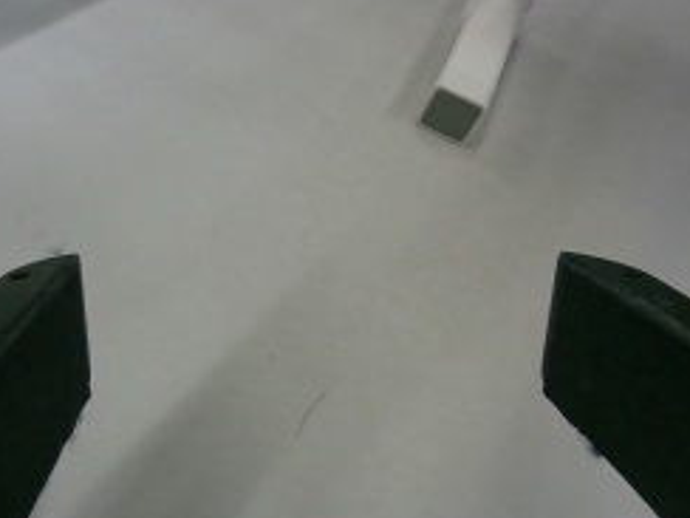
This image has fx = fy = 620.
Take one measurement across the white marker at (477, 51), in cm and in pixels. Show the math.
Actual size ≈ 1.8 cm
Opposite edges: (456, 43), (503, 62)
Size in pixels = √((503 − 456)² + (62 − 43)²) = 51 px
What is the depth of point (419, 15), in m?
0.27
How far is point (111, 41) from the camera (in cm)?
21.6
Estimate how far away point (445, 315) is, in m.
0.18
